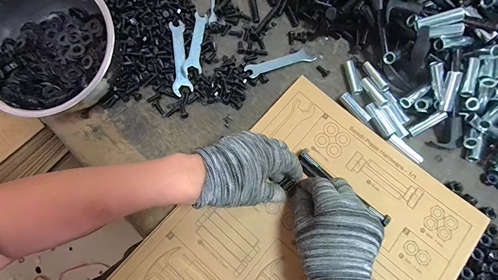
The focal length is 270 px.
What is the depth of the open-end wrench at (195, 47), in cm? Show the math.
Edge pixels: (195, 12), (187, 74)
True span across the line of sight ≈ 9.0 cm
Apparent span = √((195 − 187)² + (74 − 12)²) = 63 px
Depth = focal length × true span / apparent span = 270 × 9.0 / 63 = 38.6 cm
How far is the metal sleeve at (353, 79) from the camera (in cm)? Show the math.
Edge pixels: (348, 60), (358, 94)
True span across the line of sight ≈ 5.1 cm
Apparent span = √((358 − 348)² + (94 − 60)²) = 35 px
Depth = focal length × true span / apparent span = 270 × 5.1 / 35 = 39.3 cm
